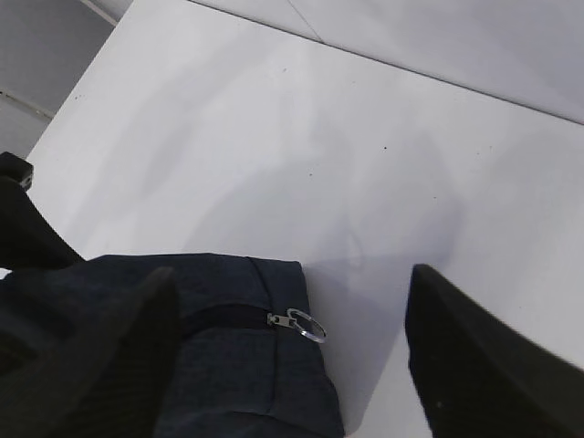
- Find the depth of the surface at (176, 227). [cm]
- roughly 46.9 cm
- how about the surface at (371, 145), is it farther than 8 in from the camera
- yes
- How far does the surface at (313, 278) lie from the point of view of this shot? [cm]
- roughly 35.0 cm
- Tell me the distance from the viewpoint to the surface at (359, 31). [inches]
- roughly 14.1 in
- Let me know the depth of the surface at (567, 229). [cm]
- roughly 26.7 cm
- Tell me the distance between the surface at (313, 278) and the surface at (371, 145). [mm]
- roughly 118 mm
